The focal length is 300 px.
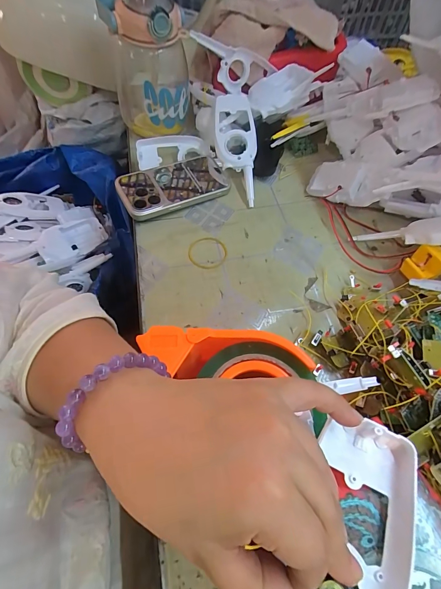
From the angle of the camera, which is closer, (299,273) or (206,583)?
(206,583)

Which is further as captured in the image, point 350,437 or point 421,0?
point 421,0

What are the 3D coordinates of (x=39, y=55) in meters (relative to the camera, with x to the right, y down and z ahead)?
(-0.413, -0.544, 0.696)

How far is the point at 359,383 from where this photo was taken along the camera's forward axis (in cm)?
23.0

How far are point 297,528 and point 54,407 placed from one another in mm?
189

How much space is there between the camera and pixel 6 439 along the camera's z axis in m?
0.187

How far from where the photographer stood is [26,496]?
0.194 metres

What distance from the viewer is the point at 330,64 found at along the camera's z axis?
0.465 meters

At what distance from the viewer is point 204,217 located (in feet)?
1.361

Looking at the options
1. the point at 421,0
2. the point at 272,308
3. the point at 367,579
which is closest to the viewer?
the point at 367,579

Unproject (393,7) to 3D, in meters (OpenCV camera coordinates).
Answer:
(0.552, -0.915, 0.973)

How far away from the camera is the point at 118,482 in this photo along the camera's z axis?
5.22 inches

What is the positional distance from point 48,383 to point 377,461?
0.719 ft

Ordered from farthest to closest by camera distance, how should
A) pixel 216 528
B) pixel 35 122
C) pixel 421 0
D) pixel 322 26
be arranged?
pixel 35 122
pixel 322 26
pixel 421 0
pixel 216 528

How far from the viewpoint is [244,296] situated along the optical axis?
0.349 meters

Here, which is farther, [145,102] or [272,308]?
[145,102]

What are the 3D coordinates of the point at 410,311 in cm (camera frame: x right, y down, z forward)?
(19.1, 1.7, 30.5)

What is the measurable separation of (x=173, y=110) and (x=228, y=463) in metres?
0.496

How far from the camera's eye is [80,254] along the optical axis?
1.700ft

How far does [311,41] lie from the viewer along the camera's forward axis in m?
0.459

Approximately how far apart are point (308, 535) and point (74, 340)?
0.617ft

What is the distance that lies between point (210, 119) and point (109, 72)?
344 millimetres

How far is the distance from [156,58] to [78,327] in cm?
39.7
